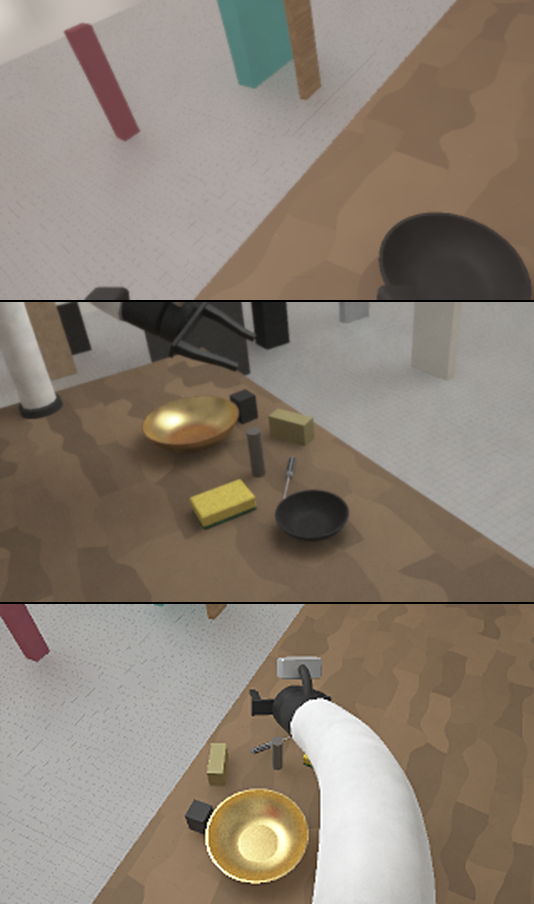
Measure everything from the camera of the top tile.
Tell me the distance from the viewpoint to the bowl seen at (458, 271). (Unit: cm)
Estimated at 32.3 cm.
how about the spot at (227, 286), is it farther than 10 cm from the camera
Yes.
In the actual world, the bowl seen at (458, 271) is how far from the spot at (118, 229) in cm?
It's about 162.1 cm.
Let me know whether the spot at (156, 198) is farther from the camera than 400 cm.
No.
